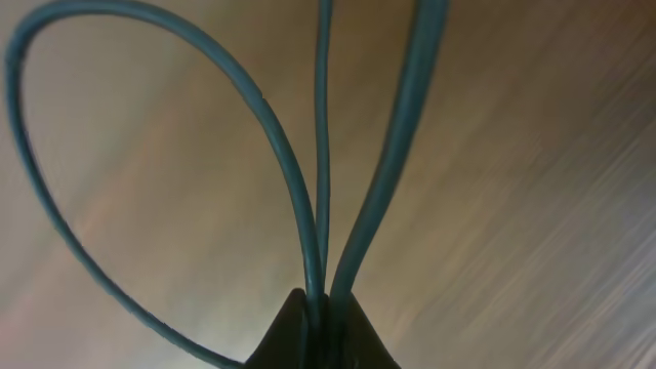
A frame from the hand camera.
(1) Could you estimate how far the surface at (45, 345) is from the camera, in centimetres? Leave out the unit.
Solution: 38.1
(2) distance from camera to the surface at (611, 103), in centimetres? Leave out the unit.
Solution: 25.4
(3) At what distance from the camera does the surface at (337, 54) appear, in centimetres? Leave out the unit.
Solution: 34.9
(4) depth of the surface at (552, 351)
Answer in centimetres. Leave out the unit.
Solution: 22.8
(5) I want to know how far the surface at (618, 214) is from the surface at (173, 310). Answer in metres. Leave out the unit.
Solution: 0.392
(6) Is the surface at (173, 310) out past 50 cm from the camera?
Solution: No.
